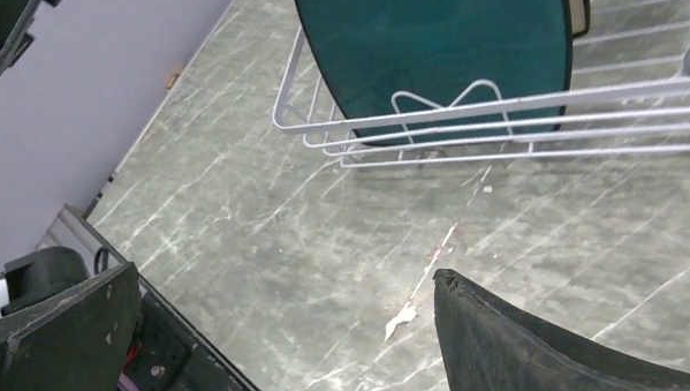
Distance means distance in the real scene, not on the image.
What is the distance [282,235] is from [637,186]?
0.312m

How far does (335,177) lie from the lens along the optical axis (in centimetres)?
51.7

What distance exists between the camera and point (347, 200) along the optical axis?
49.8cm

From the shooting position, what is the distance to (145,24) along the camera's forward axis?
747mm

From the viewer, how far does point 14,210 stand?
69.0cm

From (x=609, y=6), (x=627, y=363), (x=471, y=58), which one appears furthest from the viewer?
(x=609, y=6)

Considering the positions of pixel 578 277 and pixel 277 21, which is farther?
pixel 277 21

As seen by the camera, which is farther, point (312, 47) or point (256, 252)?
point (256, 252)

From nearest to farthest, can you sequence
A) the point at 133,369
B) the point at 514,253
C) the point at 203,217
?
the point at 514,253 → the point at 133,369 → the point at 203,217

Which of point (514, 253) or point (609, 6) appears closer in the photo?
point (514, 253)

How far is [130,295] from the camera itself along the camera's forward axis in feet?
0.450

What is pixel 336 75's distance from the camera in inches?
16.32

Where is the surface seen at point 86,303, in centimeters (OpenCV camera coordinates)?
(-5.9, 2.5, 10.9)

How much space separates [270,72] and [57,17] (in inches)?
12.05

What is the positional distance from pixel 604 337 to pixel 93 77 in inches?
28.05

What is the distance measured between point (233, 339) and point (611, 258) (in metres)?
0.336

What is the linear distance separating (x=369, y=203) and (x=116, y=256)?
363mm

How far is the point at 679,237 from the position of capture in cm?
35.4

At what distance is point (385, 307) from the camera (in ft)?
1.401

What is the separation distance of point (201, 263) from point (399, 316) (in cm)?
25.0

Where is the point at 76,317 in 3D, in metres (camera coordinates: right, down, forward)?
(-0.059, 0.027, 0.103)

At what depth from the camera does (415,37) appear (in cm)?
36.7

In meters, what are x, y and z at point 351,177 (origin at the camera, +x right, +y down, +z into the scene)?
(0.005, -0.018, 0.507)
